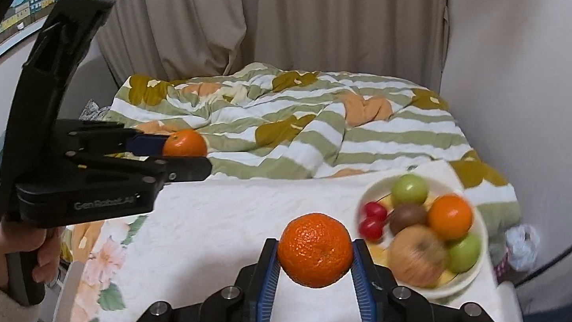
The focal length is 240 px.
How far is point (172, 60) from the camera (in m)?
1.090
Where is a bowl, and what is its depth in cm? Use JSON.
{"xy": [379, 189], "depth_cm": 35.3}
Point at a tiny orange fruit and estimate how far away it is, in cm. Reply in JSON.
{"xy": [186, 143], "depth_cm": 16.0}
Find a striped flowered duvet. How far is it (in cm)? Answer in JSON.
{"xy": [268, 121], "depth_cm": 83.3}
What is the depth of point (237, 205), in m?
0.366
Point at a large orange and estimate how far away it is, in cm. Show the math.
Pixel: (313, 246)
Endpoints: (282, 267), (348, 233)
Span in pixels = sqrt((348 - 282)**2 + (267 - 233)**2) = 74 px
Physical span ~ 3.4 cm
Distance = focal length * physical span / span in pixels = 240 * 3.4 / 74 = 11.0 cm
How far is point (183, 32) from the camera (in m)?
0.987
